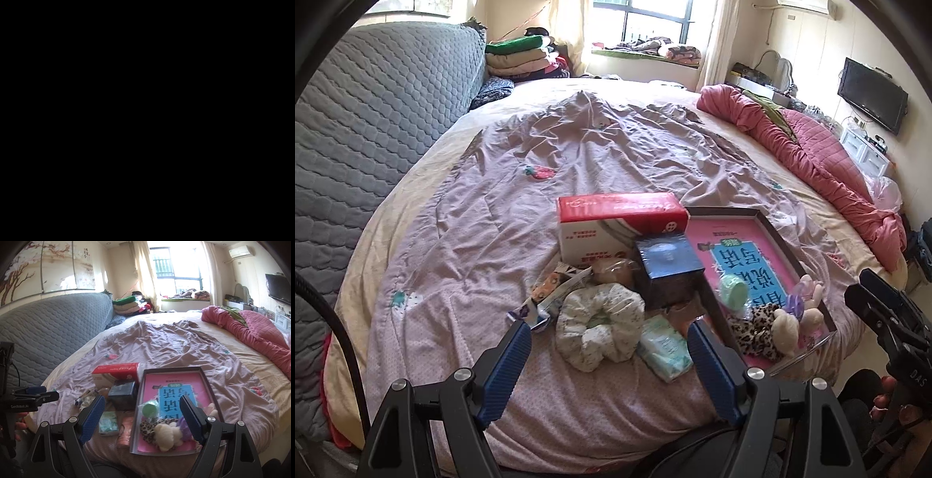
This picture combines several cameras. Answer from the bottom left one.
From the viewpoint of this photo, the spot at (198, 300) is 2365 millimeters away.
Seen from the camera, the spot at (177, 278) lies at a depth of 2599 millimeters.
The extra depth of the shallow tray located at (201, 386) over the plush toy located at (168, 434) is 157 millimeters.
Between the spot at (225, 356) and the booklet located at (174, 394), the object deeper in the scene is the spot at (225, 356).
The small round cup located at (149, 409) is at a depth of 270 millimeters.
The picture puts the spot at (205, 318) at a depth of 1006 millimeters.
